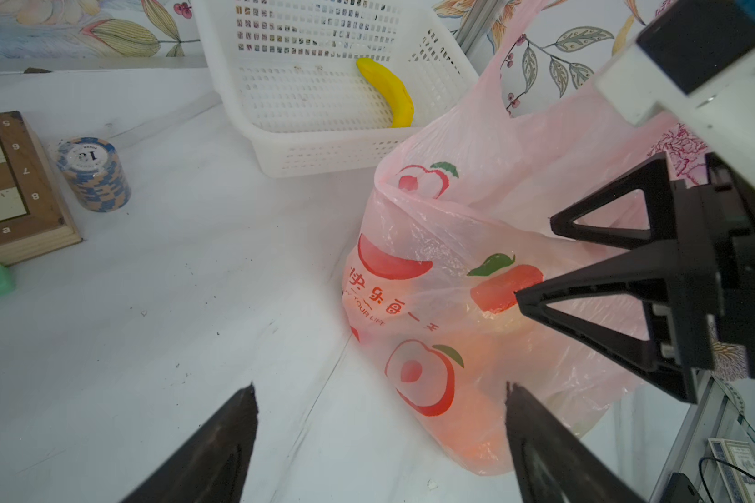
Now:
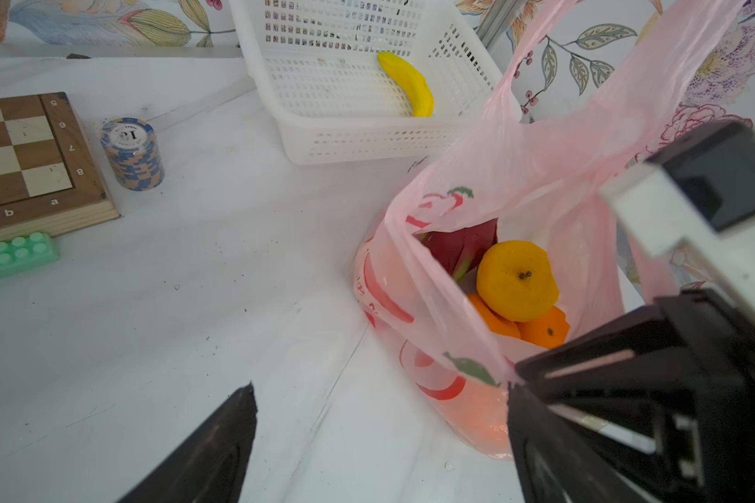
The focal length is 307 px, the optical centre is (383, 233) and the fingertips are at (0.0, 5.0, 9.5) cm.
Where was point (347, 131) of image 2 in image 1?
[320, 145]
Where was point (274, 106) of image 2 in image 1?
[240, 122]
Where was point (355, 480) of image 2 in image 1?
out of view
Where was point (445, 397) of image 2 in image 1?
[432, 413]
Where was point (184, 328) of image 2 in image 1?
[152, 356]
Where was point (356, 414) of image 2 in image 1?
[336, 435]
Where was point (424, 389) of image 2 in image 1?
[411, 403]
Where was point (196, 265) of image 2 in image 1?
[165, 288]
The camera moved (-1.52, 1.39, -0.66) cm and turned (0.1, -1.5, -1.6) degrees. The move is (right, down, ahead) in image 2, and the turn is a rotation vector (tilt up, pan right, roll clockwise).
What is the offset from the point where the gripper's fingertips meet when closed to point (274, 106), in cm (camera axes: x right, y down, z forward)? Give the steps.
Match in image 1: (240, 122)
Lens distortion: small
With the camera's turn undone = (240, 122) rotated by (-0.1, 1.5, 1.6) degrees = (253, 120)
Parallax in x = 253 - 274 = -21 px
Pixels from centre = 253 - 383 = -130 px
Depth = (focal length * move right - pixels from centre * move ahead) / parallax = (307 * (-1.52) - (-130) * (-0.66)) / (-21) = (-466.64 - 85.8) / (-21) = -552.44 / (-21) = 26.3 cm
Right of the camera: about -9.4 cm
Down from the camera: about -10.2 cm
From the fingertips = (right, down, depth) - fingertips = (-9.4, -10.2, 26.3) - (0.0, 5.0, 9.5) = (-9.4, -15.2, 16.8) cm
Between the fingers? no
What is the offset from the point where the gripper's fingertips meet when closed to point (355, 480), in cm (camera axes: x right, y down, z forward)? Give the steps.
Match in image 1: out of view, so can't triangulate
Estimated depth: about 25.9 cm
Right of the camera: about -2.3 cm
Down from the camera: about 19.6 cm
From the fingertips = (right, down, depth) - fingertips = (-2.3, 19.6, 25.9) - (0.0, 5.0, 9.5) = (-2.3, 14.6, 16.4) cm
Between the fingers? no
